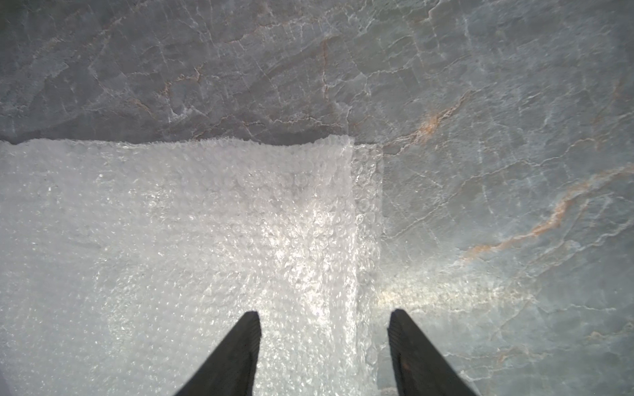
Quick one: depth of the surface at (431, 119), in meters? 0.171 meters
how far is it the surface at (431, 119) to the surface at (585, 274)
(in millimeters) 161 millimeters
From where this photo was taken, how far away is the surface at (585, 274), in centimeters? 16.9 centimeters
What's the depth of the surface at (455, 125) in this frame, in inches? 6.7 inches
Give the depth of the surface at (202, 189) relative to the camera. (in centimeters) 17.8 centimeters
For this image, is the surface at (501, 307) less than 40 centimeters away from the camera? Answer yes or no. Yes
